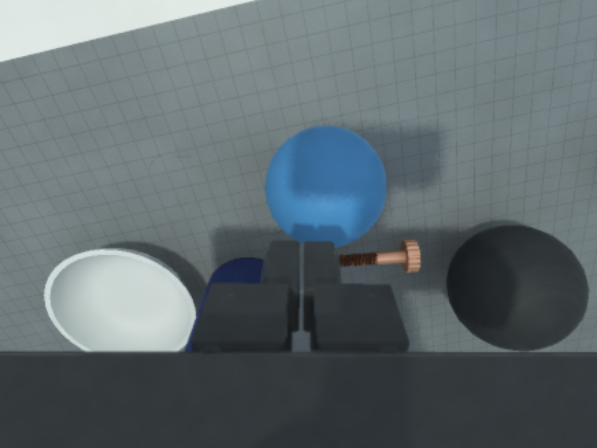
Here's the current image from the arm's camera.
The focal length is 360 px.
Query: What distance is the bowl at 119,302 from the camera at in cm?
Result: 23.1 cm
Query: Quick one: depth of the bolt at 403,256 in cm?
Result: 20.8 cm
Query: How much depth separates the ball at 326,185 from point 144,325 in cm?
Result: 9.5 cm
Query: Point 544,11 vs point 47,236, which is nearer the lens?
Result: Point 544,11
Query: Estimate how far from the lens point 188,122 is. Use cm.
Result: 18.5 cm
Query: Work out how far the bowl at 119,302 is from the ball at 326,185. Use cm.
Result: 16.4 cm
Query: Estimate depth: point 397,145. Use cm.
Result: 19.2 cm
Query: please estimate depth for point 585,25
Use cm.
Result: 16.6 cm
